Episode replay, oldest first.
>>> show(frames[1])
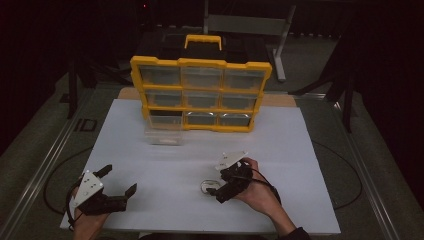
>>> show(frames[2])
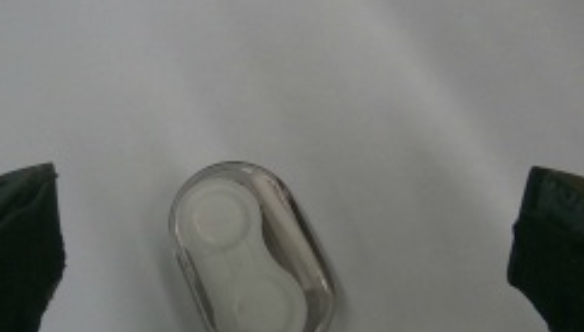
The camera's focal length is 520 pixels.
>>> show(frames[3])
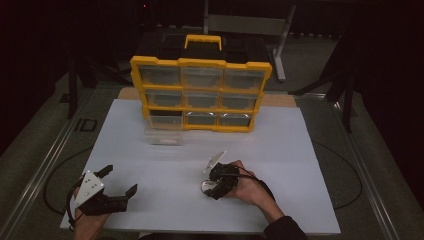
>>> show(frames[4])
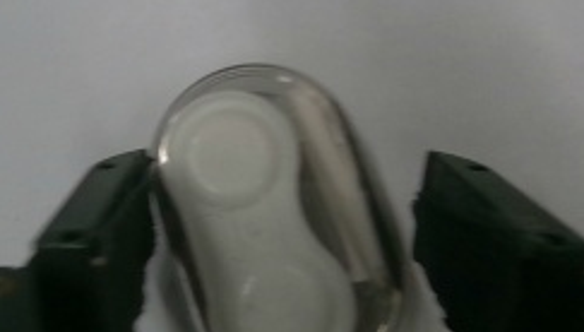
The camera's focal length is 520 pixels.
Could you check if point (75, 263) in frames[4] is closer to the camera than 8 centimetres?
yep
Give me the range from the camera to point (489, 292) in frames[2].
18.3 centimetres
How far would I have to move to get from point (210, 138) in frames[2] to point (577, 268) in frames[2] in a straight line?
13.4 centimetres
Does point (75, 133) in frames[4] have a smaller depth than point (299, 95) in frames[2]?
yep
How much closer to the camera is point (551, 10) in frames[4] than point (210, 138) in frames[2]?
6.2 centimetres
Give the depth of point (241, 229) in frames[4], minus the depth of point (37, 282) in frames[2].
2.2 centimetres
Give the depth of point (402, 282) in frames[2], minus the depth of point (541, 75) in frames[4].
5.3 centimetres
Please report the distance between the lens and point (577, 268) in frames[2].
8.2 centimetres
